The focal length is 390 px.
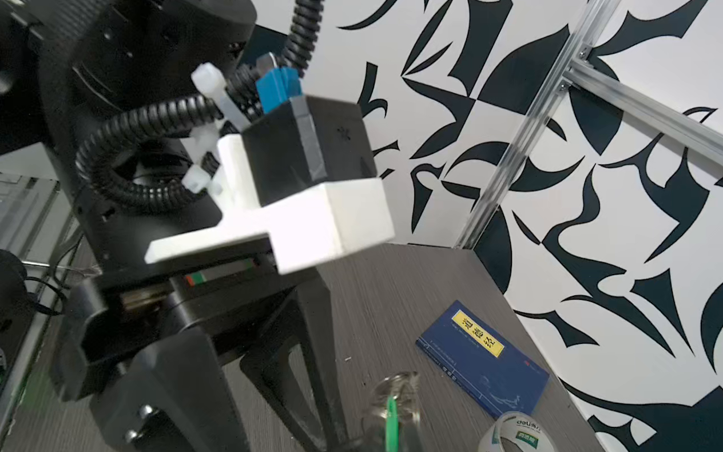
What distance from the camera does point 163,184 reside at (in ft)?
0.577

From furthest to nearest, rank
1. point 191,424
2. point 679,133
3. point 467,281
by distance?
point 467,281 → point 679,133 → point 191,424

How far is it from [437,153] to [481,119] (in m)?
0.105

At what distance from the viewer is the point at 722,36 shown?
1.609 feet

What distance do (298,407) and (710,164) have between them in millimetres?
615

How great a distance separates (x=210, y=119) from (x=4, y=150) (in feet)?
0.405

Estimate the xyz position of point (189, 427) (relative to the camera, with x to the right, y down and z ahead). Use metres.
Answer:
(-0.056, 0.063, 0.132)

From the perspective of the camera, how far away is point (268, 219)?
0.119 m

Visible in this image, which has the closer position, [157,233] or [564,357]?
[157,233]

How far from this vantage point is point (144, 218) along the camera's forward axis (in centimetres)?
17.0

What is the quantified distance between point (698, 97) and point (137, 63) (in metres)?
0.680

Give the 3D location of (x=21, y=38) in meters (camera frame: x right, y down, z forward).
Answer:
(-0.139, -0.072, 0.170)

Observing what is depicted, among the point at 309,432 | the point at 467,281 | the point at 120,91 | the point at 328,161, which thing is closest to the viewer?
the point at 328,161

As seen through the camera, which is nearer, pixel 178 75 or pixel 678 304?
pixel 178 75

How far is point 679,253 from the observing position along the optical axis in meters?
0.518

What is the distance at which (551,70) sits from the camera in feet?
2.335

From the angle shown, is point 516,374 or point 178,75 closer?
point 178,75

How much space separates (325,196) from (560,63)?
2.494 feet

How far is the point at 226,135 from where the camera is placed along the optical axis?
134 millimetres

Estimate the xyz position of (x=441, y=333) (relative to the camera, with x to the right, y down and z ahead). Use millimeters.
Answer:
(130, 162, 609)

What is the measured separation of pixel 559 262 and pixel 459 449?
387 millimetres

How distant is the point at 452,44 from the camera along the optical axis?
63.9cm

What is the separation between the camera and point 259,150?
0.119 m
